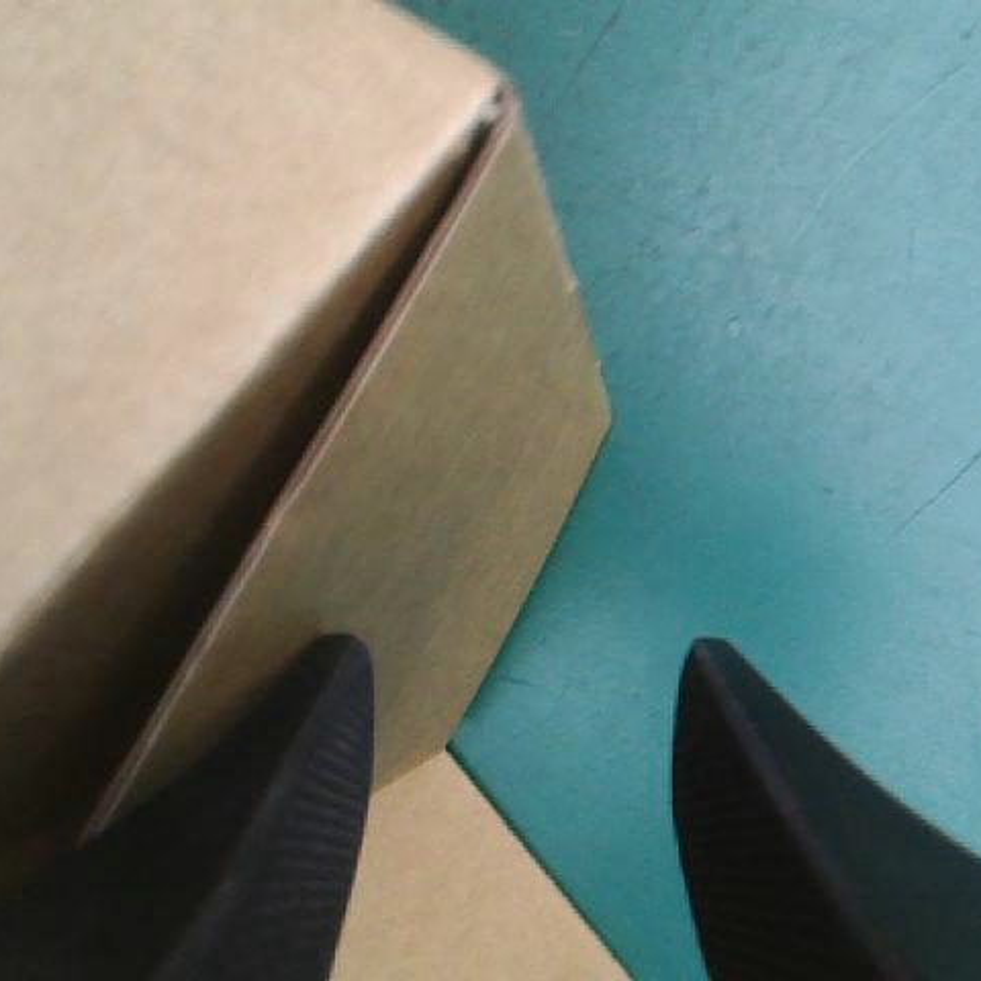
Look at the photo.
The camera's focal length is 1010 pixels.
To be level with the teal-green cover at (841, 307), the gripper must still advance 15.3 centimeters.
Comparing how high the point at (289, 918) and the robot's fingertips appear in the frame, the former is lower.
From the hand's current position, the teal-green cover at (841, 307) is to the right.
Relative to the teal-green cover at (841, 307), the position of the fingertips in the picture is lower.
